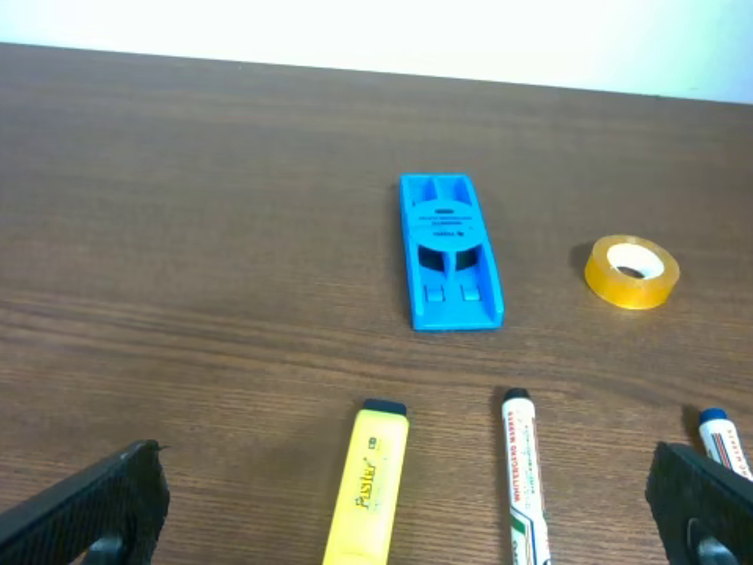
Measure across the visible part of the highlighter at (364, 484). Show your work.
True size: about 2.6 cm
Opposite edges: (341, 480), (398, 490)
Size in pixels = sqrt((398 - 341)^2 + (490 - 480)^2) = 58 px
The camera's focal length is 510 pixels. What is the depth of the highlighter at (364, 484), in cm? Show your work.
Depth = focal length * true size / size in pixels = 510 * 2.6 / 58 = 22.9 cm
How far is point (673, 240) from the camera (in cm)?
38.3
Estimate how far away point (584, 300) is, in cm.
33.3
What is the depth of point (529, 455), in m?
0.237
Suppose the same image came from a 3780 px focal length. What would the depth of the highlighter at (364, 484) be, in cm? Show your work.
Depth = focal length * true size / size in pixels = 3780 * 2.6 / 58 = 169.4 cm
